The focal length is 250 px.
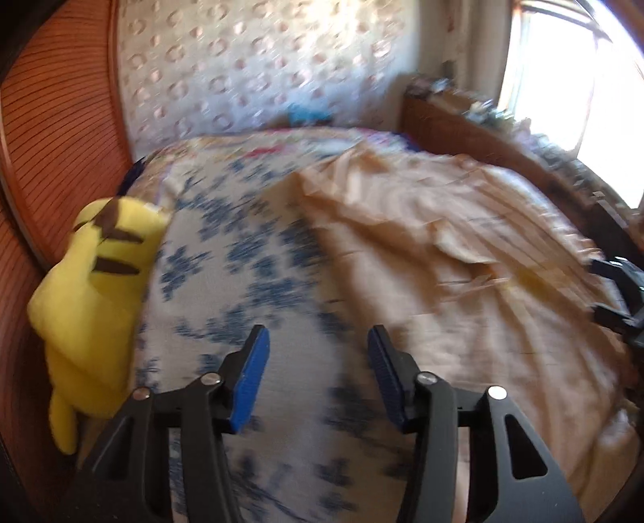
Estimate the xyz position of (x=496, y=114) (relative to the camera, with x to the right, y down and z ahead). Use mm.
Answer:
(1339, -1156, 1238)

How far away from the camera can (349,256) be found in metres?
0.185

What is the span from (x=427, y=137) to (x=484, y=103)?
0.607m

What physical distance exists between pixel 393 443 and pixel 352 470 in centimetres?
2.7

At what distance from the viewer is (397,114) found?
6.294ft

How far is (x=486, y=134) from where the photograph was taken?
116.0 centimetres

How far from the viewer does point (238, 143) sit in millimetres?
1054

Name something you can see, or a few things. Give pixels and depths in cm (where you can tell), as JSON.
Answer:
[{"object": "yellow plush toy", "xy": [93, 290]}, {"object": "blue-flowered bedspread", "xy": [242, 262], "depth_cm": 18.6}, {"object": "bright window", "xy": [564, 81]}]

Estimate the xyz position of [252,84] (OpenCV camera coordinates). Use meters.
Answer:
(-0.507, -1.378, 1.434)

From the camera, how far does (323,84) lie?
1.586 meters

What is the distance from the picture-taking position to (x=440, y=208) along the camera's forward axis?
257 mm

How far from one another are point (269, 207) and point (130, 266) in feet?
0.880

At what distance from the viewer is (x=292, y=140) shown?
110.9 centimetres

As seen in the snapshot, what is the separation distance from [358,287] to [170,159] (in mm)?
1123

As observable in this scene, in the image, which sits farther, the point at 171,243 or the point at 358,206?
the point at 358,206

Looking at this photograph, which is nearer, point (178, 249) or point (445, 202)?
point (178, 249)

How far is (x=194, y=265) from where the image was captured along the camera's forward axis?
0.590ft

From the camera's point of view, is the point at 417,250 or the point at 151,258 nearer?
the point at 417,250
